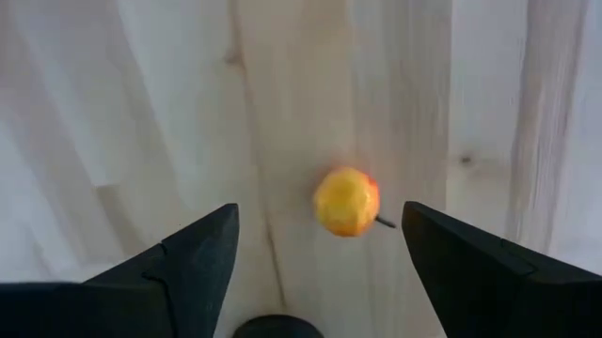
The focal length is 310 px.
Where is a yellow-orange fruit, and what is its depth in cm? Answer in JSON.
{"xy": [347, 201], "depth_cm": 14.0}
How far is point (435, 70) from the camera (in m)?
0.135
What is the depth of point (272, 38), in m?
0.128
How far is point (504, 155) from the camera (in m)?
0.151
